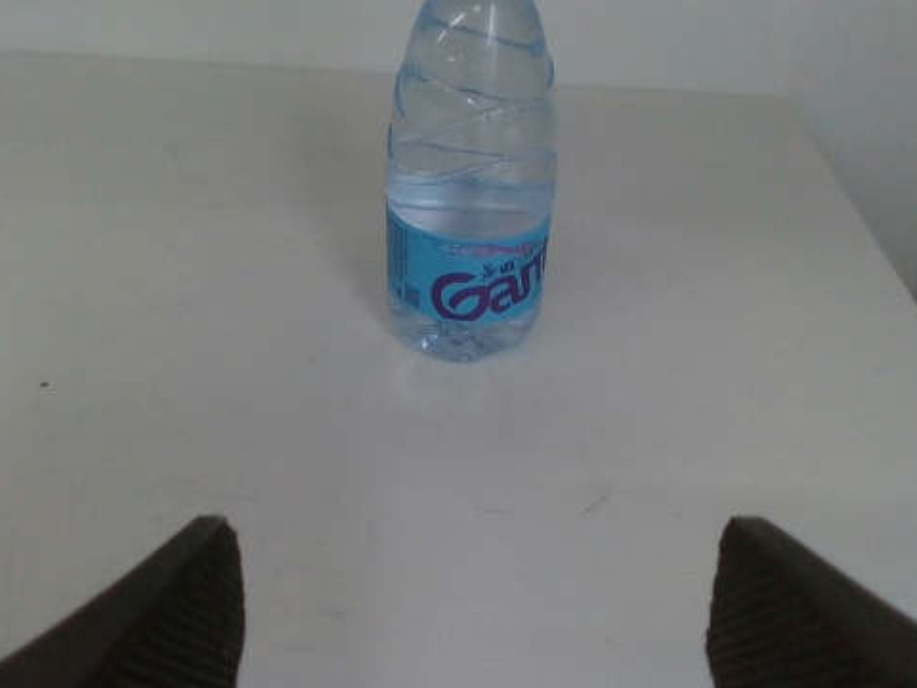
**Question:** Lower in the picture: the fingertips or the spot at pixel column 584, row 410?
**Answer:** The fingertips

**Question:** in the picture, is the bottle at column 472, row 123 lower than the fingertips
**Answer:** No

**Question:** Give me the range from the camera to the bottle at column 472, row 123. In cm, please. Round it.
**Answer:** Around 30 centimeters

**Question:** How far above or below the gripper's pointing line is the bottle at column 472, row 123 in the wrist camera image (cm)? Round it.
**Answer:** 4 centimeters up

